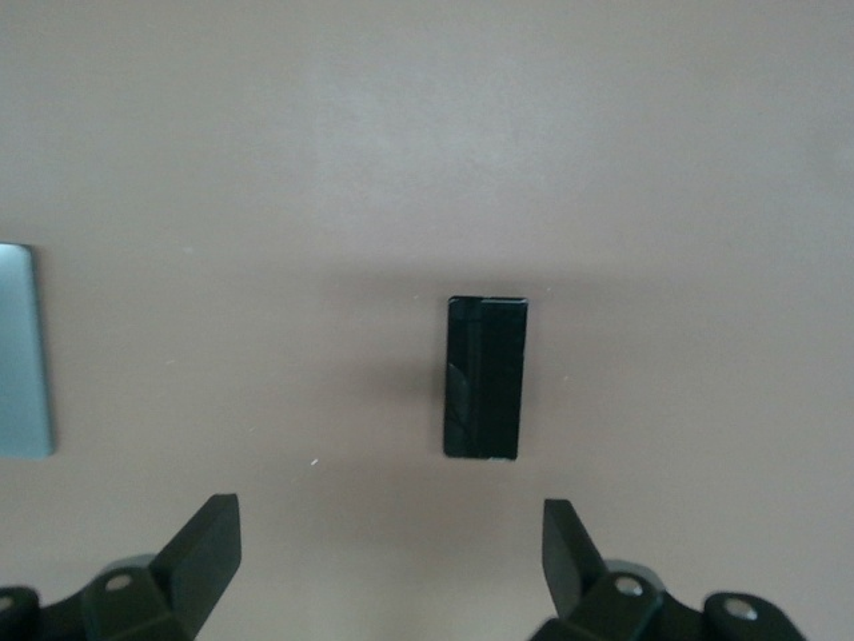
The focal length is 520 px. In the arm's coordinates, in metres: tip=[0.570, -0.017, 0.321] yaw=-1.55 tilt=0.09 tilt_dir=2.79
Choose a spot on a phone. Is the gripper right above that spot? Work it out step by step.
Phone: at (486, 379)
Spot straight below the gripper: (426, 318)
Error right in the picture ≈ 0.055 m
Error up in the picture ≈ -0.055 m
Picture right, in the arm's axes = (cos(yaw), sin(yaw)) = (cos(-1.55), sin(-1.55)) = (0.021, -1.000)
Picture up, in the arm's axes = (-sin(yaw), cos(yaw)) = (1.000, 0.021)
Move = error right * picture right + error up * picture up = 0.055 * (0.021, -1.000) + (-0.055) * (1.000, 0.021) = (-0.054, -0.056) m
Goal = tip + move = (0.570, -0.017) + (-0.054, -0.056) = (0.516, -0.073) m
Distance to move = sqrt((-0.054)^2 + (-0.056)^2) = 0.078 m
Lined up (within 0.02 m)? 0.078 >= 0.02, so no
